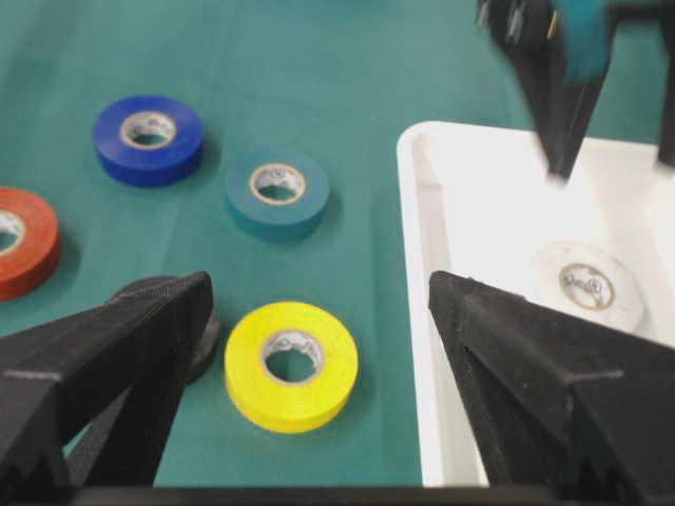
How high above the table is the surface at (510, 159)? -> 2.8 cm
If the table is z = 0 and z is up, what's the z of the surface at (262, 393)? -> 1.7 cm
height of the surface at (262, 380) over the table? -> 1.7 cm
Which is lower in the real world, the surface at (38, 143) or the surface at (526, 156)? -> The surface at (38, 143)
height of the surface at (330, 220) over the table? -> 0.0 cm
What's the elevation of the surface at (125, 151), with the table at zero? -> 1.8 cm
